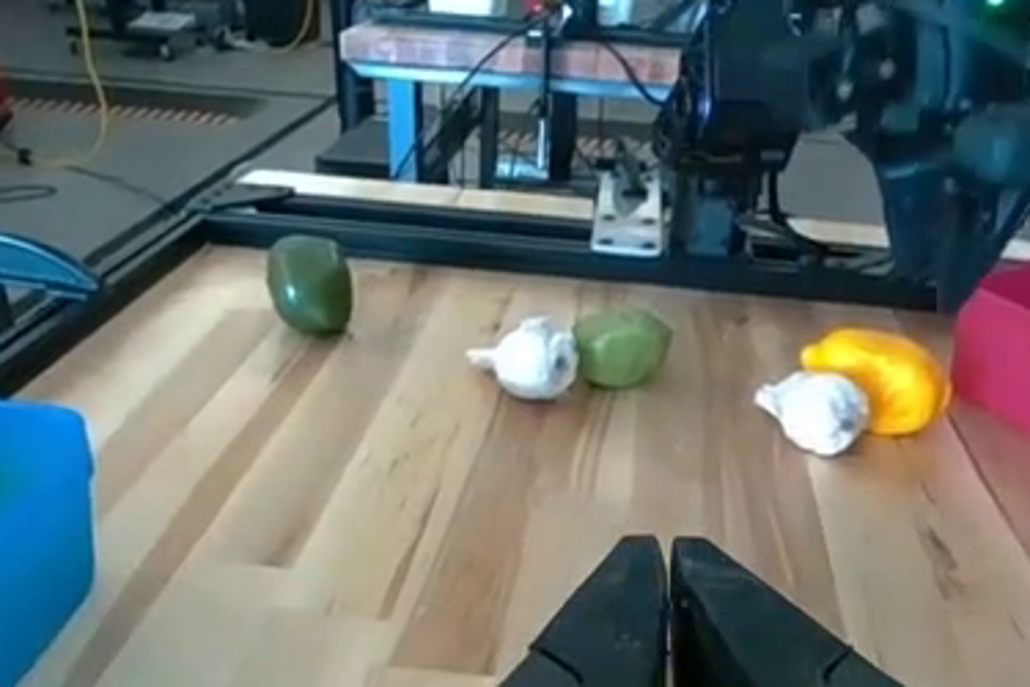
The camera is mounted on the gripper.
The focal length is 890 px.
will need to grip the garlic bulb at pixel column 819, row 408, how wide is it
Report lengths in mm.
Answer: 47 mm.
Please tell me the depth of the yellow plastic lemon at pixel column 880, row 361 as seen from the camera. Report lengths in mm.
Answer: 464 mm.
Tell me how far into the scene the garlic bulb at pixel column 819, row 408 sits, measured from the camera. Report lengths in mm.
Answer: 435 mm.
